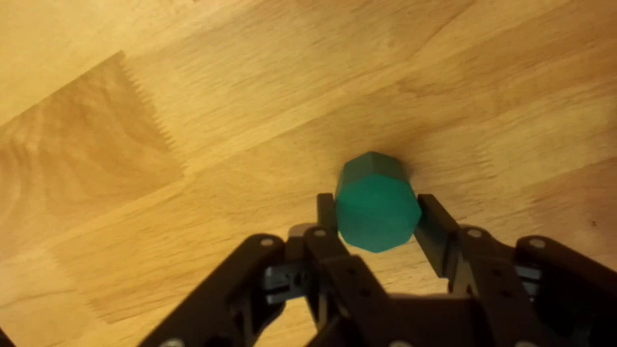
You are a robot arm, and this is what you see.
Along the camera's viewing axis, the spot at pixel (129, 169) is 8.7 inches out.
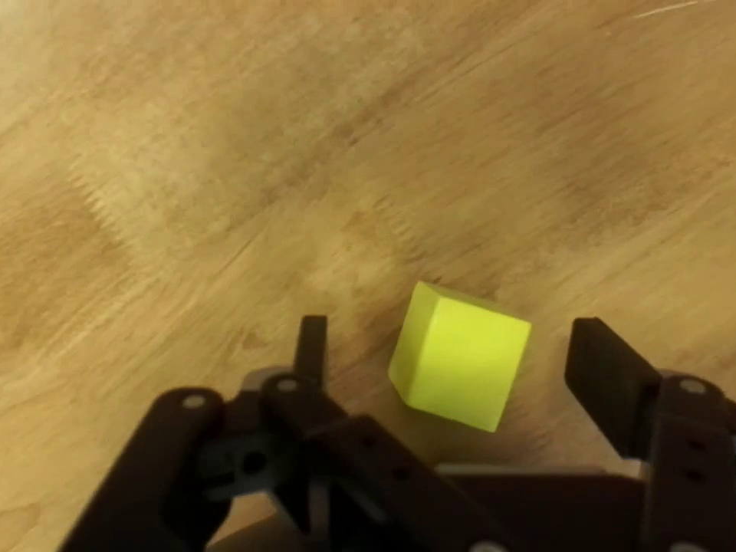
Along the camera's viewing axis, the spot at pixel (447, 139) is 7.2 inches out.
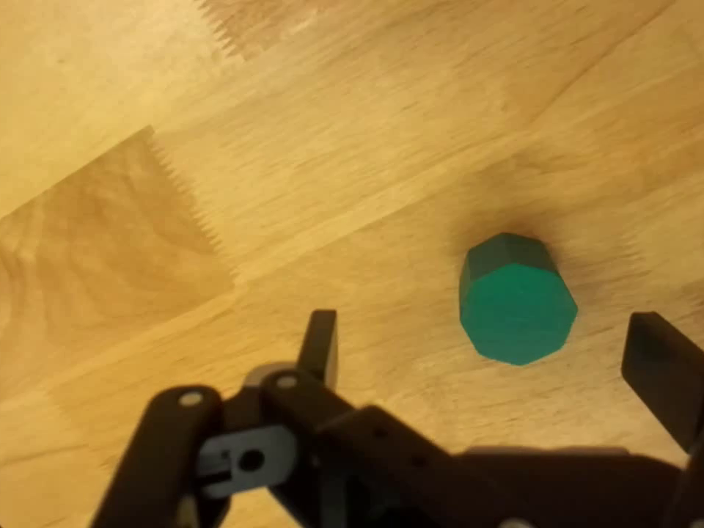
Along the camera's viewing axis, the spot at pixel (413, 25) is 7.7 inches out.
